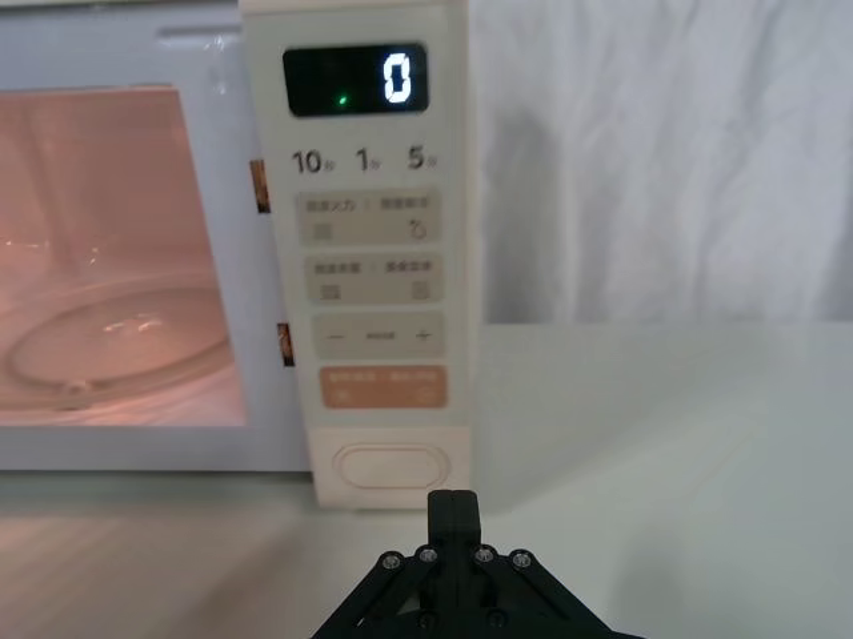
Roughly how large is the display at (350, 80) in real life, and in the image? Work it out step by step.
Real span ≈ 5.2 cm
Opposite edges: (287, 83), (428, 77)
Apparent span = √((428 - 287)² + (83 - 77)²) = 141 px
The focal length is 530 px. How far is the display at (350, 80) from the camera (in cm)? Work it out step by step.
Distance from the camera = focal length × real span / apparent span = 530 × 5.2 / 141 = 19.5 cm
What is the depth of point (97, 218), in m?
0.52
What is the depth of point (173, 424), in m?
0.29
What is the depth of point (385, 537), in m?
0.28
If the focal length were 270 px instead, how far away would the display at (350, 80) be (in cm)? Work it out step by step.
Distance from the camera = focal length × real span / apparent span = 270 × 5.2 / 141 = 10.0 cm
